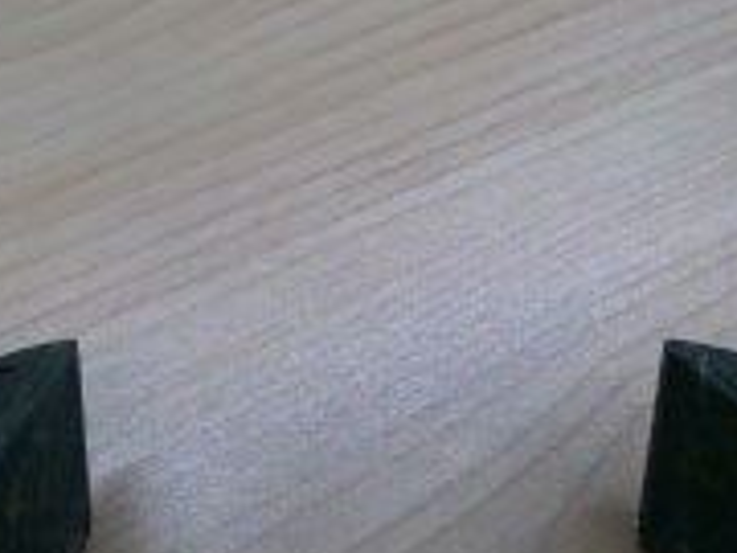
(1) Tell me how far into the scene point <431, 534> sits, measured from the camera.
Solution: 105 mm.
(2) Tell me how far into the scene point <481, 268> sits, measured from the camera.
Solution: 128 mm.
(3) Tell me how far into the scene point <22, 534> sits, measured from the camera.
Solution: 73 mm.
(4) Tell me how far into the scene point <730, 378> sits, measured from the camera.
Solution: 81 mm.
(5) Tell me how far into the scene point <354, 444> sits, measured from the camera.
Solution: 111 mm.
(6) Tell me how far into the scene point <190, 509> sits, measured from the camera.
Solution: 105 mm.
